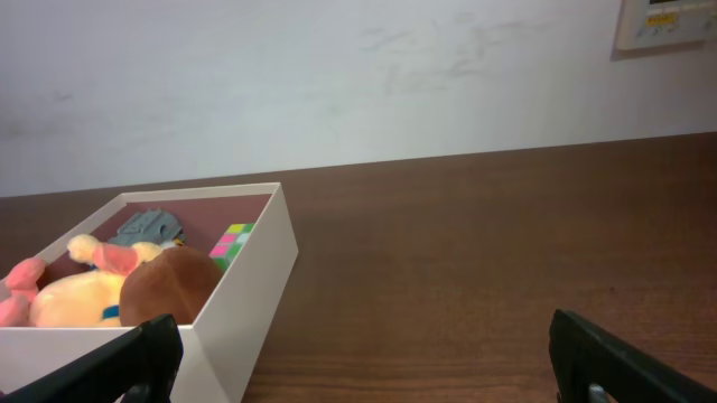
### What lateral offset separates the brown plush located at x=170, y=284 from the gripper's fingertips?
left: 138 millimetres

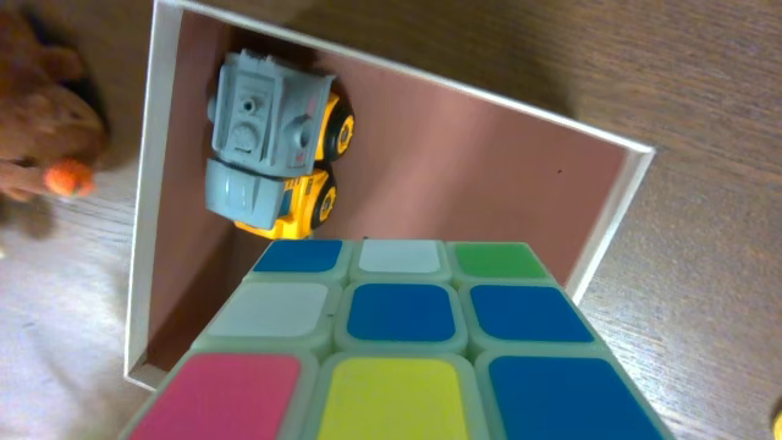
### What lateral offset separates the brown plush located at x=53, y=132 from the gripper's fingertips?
left: 201 millimetres

